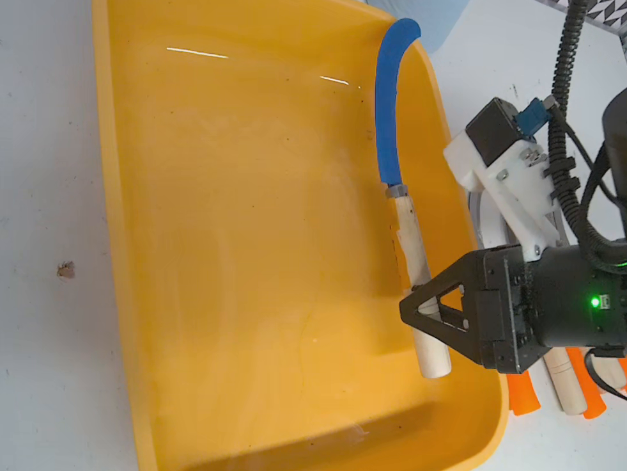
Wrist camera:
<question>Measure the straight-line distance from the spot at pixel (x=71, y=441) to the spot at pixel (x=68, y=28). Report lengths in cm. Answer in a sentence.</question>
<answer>The 3D distance between the spot at pixel (x=71, y=441) and the spot at pixel (x=68, y=28) comes to 26.4 centimeters.</answer>
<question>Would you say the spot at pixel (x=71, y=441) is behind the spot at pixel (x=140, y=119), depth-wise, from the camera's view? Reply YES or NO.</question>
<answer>NO.</answer>
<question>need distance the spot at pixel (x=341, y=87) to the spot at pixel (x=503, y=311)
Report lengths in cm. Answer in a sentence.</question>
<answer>The straight-line distance between the spot at pixel (x=341, y=87) and the spot at pixel (x=503, y=311) is 25.9 centimeters.</answer>
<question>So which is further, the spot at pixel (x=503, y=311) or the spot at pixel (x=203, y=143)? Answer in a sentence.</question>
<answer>In this photo, of the spot at pixel (x=503, y=311) and the spot at pixel (x=203, y=143), the more distant one is the spot at pixel (x=203, y=143).</answer>
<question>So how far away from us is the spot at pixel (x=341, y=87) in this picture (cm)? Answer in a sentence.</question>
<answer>Measured from the camera, the spot at pixel (x=341, y=87) is 41.2 centimeters away.</answer>
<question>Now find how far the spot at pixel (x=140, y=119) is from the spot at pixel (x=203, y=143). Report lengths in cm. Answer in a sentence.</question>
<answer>Taking depth into account, the spot at pixel (x=203, y=143) and the spot at pixel (x=140, y=119) are 4.4 centimeters apart.</answer>
